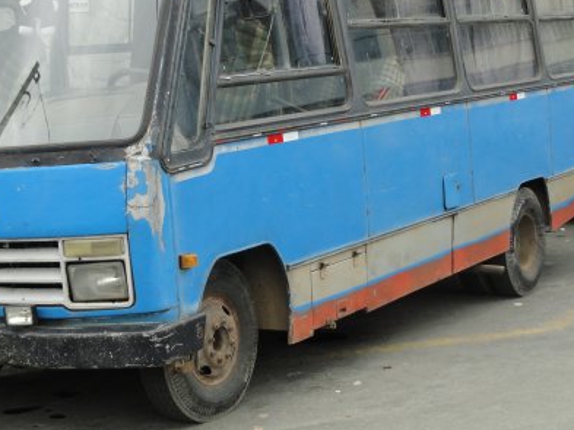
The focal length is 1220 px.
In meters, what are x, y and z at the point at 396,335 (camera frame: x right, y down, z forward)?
(0.73, 0.80, 8.17)

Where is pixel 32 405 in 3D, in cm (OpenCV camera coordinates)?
(-138, 104, 663)

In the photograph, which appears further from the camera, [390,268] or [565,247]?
[565,247]

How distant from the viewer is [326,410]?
20.7ft

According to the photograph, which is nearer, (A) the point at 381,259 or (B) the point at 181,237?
(B) the point at 181,237

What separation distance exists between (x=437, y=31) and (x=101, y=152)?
3.55 meters

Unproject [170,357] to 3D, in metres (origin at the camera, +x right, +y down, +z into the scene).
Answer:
(-0.51, 0.63, 5.37)

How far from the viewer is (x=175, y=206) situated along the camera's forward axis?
5.48m

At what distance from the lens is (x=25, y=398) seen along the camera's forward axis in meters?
6.80

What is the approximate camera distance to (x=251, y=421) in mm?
6114

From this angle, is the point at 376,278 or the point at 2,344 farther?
the point at 376,278

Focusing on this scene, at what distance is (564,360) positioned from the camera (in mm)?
7182

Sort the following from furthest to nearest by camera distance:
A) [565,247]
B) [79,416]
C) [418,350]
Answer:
[565,247]
[418,350]
[79,416]

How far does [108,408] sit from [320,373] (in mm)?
1325

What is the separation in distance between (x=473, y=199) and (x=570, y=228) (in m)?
5.36

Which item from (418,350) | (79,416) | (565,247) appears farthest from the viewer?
(565,247)

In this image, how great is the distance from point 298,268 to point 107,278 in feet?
4.48

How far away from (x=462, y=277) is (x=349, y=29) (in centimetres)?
312

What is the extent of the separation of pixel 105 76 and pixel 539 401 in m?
2.73

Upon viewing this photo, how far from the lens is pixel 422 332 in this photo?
8.24 metres

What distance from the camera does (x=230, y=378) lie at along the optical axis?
6181 mm

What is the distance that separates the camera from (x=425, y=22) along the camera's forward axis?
810 cm

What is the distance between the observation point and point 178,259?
549cm
